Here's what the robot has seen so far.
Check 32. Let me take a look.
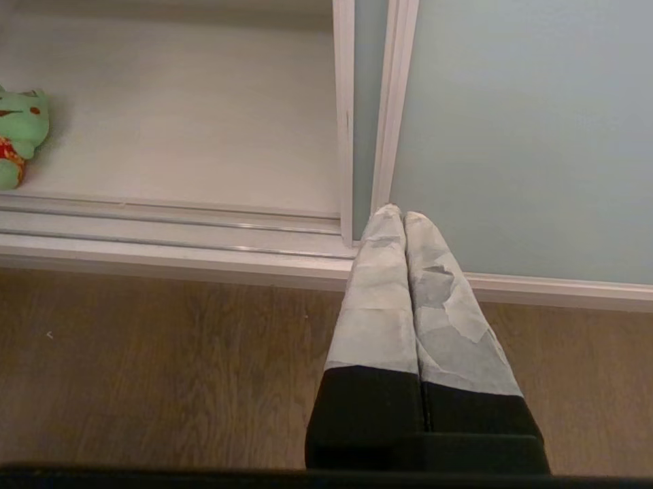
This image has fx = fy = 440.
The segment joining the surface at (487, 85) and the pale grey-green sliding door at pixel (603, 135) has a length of 14 cm.
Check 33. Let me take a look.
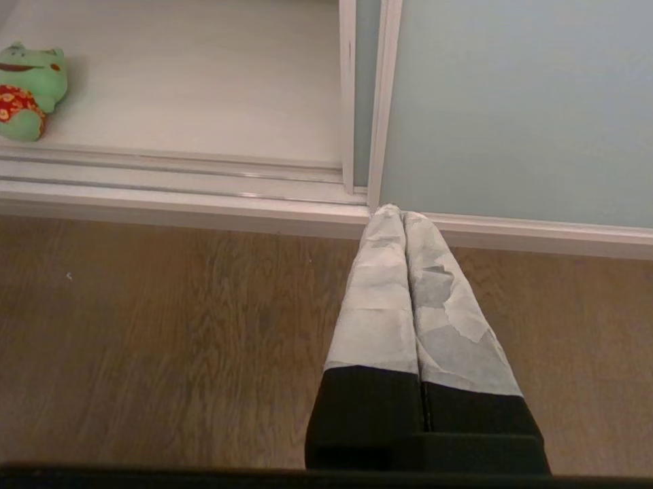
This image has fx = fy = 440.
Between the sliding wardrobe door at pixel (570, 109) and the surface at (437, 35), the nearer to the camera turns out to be the surface at (437, 35).
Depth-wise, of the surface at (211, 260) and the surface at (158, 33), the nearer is the surface at (211, 260).
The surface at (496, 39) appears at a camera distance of 43 cm.
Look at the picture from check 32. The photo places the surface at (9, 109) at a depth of 74 cm.
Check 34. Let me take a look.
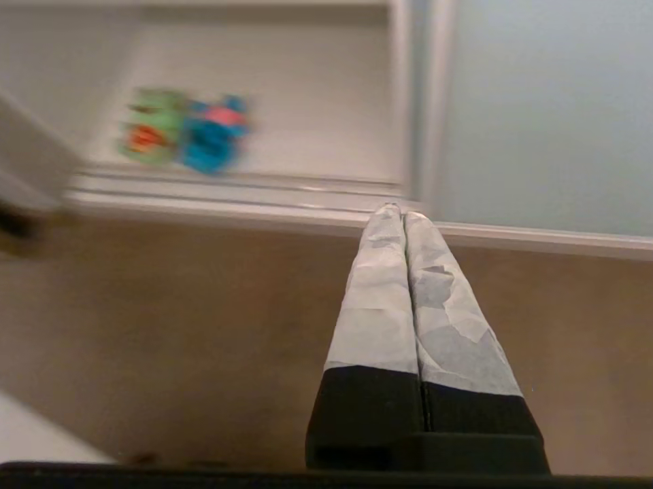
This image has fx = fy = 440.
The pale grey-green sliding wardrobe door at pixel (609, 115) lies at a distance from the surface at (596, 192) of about 20 cm.
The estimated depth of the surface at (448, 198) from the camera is 80 cm.
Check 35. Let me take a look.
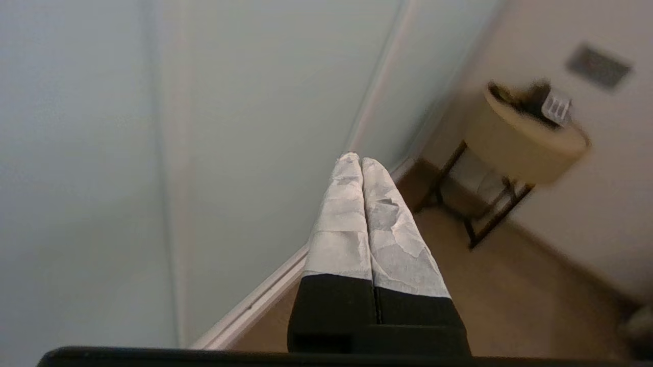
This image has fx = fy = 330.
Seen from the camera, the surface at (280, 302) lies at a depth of 96 cm.
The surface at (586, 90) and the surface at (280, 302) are 137 cm apart.
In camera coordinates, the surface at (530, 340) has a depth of 126 cm.
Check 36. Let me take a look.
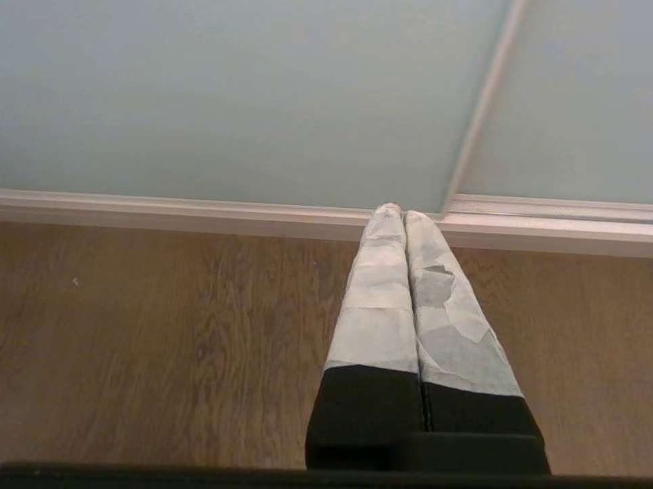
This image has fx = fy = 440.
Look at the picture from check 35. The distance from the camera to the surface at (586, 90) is 123 cm.
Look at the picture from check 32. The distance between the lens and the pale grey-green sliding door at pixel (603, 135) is 39 cm.
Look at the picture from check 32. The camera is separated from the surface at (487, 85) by 35 cm.
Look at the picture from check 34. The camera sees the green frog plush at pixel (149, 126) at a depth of 100 cm.
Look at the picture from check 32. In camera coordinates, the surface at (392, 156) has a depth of 44 cm.
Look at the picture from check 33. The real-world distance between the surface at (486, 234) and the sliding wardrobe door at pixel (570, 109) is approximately 32 cm.
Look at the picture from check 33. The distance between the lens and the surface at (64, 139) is 82 cm.
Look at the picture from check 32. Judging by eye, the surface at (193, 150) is 80 cm from the camera.
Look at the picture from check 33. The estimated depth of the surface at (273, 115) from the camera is 84 cm.
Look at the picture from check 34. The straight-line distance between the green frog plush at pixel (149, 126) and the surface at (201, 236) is 27 cm.
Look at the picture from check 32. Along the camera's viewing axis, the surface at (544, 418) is 69 cm out.
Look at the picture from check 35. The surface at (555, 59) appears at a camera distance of 124 cm.
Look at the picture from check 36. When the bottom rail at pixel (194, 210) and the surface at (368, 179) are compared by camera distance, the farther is the bottom rail at pixel (194, 210).
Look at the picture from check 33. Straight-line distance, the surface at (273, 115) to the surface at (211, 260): 30 cm.
